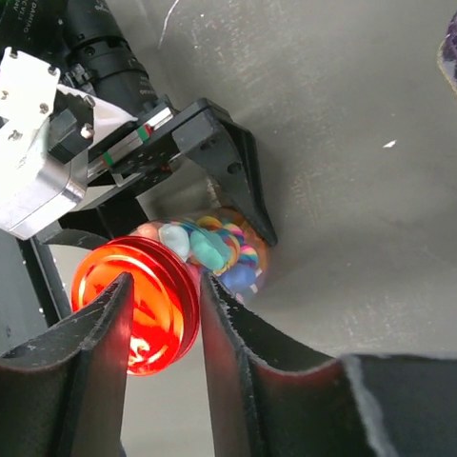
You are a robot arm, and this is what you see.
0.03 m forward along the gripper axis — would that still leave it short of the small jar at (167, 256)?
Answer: No
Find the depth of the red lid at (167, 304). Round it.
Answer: 0.16 m
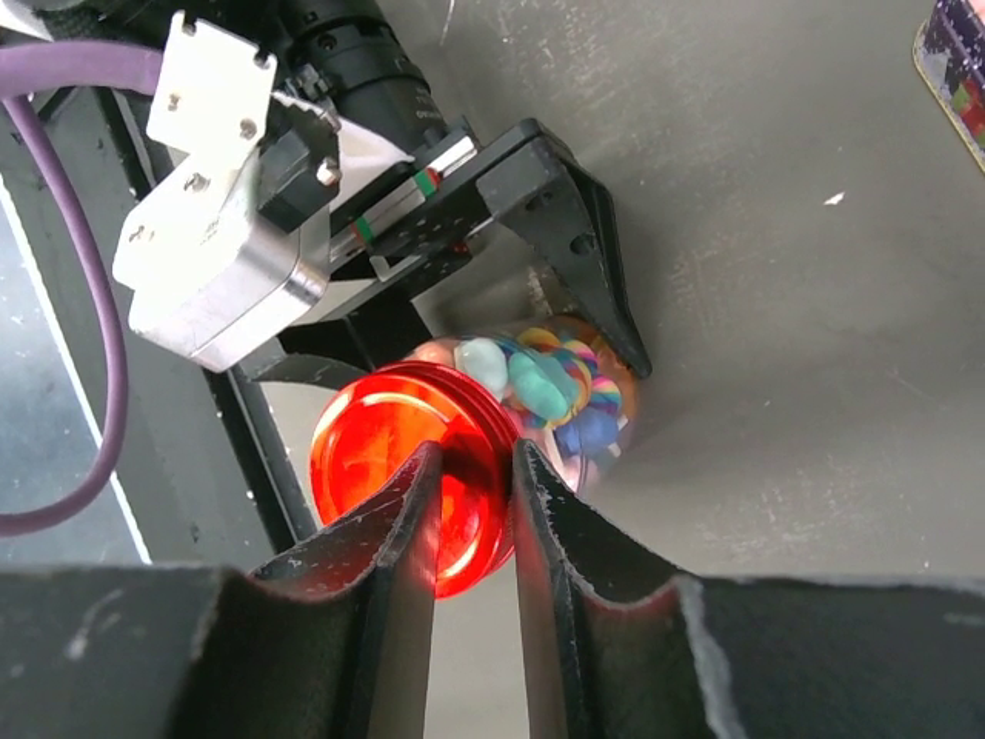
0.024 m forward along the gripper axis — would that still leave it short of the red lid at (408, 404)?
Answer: No
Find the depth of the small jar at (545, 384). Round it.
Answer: 0.18 m
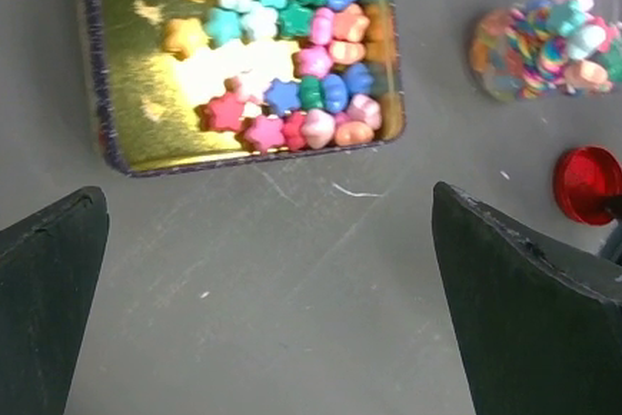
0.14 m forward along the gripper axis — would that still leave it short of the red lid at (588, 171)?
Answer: Yes
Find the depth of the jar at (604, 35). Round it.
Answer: 0.32 m
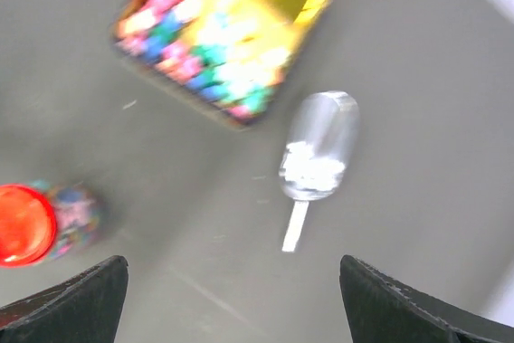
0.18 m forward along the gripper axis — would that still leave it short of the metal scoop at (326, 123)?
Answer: Yes
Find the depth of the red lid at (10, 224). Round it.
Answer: 0.27 m
